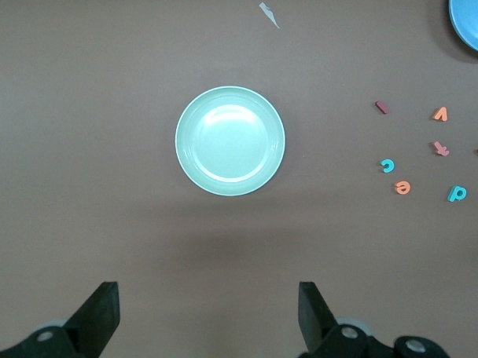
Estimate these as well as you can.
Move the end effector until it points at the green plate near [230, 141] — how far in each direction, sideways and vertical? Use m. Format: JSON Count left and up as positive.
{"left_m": -0.013, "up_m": 0.085}

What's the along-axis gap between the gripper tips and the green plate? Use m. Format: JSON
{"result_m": 0.409}

